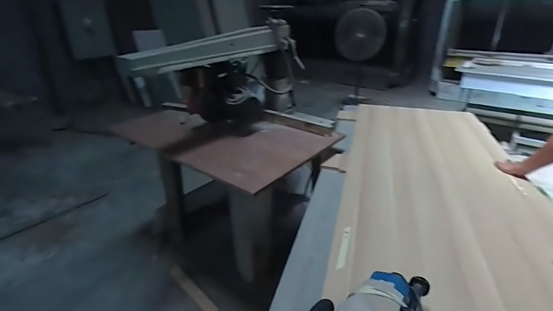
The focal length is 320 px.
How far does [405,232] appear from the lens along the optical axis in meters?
1.098

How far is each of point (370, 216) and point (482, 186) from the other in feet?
2.024

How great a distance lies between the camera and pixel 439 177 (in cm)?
149.3

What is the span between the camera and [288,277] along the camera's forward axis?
0.996 meters

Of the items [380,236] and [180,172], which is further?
[180,172]

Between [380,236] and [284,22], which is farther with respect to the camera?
[284,22]

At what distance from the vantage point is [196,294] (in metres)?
1.908

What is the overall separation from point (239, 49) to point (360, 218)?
1157 millimetres

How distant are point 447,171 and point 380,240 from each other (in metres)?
0.723

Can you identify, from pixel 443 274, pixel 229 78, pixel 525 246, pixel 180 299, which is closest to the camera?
pixel 443 274

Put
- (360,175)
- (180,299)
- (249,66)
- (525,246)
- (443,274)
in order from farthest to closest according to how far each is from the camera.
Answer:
(249,66), (180,299), (360,175), (525,246), (443,274)

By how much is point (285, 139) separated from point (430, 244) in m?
0.874

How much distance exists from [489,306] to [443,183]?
70.8 centimetres

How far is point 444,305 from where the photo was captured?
0.826 meters

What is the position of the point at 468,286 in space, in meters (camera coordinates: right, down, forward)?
(0.528, 0.361, 0.874)

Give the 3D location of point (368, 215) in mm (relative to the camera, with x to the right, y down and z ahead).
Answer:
(347, 225, 1195)

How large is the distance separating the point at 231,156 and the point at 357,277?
0.837m

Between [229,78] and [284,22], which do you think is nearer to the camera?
[229,78]

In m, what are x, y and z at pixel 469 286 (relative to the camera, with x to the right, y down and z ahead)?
(0.530, 0.361, 0.873)

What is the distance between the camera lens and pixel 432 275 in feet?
3.002

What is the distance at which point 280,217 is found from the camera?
241.9 centimetres

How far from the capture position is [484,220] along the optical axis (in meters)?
1.157

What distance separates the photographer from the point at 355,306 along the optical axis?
2.300 feet
